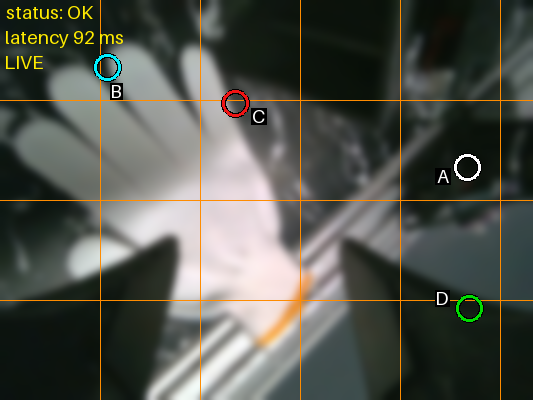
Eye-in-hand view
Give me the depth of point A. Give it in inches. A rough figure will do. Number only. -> 13
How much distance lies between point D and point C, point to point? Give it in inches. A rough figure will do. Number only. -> 8
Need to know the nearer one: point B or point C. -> point B
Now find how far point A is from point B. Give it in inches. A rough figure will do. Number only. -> 13
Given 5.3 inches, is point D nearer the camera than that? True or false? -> True.
